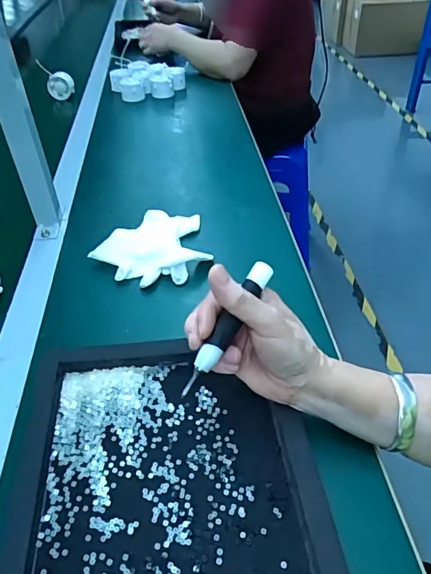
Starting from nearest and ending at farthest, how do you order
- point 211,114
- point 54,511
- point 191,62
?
point 54,511 < point 211,114 < point 191,62

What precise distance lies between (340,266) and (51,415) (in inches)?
57.56

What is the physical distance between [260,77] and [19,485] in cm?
120.1

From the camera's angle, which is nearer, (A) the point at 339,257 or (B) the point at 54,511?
(B) the point at 54,511

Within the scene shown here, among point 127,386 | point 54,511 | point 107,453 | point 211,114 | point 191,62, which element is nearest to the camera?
point 54,511

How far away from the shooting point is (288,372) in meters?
0.339

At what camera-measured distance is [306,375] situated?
0.337m

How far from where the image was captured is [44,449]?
365mm

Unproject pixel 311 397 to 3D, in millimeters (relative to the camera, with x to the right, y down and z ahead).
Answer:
(73, 85, 348)

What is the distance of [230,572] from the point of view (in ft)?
0.954

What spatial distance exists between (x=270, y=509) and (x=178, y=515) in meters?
0.065

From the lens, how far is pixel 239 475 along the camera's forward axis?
1.119ft

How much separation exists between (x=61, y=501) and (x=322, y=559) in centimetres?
18.6

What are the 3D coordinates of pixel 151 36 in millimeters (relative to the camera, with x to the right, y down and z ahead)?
(-173, -681, 1263)

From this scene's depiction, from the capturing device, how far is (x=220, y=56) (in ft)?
3.578

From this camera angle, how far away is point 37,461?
0.357m

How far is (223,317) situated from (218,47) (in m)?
0.939

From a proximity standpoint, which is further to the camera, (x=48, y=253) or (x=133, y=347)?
(x=48, y=253)

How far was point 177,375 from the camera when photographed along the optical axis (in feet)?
1.375

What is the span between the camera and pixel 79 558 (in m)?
0.301

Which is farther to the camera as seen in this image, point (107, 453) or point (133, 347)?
point (133, 347)

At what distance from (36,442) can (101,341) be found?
0.136 meters

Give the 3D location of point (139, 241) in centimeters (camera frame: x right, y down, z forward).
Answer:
(-9.3, -5.6, 56.6)
